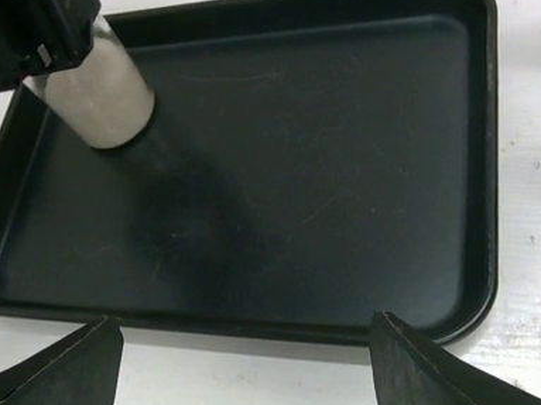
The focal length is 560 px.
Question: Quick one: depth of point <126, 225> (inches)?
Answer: 14.5 in

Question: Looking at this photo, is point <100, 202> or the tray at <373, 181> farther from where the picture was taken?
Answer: point <100, 202>

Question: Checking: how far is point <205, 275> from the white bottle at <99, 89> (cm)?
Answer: 14.1 cm

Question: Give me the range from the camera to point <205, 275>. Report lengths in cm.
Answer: 33.3 cm

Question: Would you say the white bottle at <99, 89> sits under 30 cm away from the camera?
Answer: no

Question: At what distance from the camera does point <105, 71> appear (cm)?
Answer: 36.1 cm

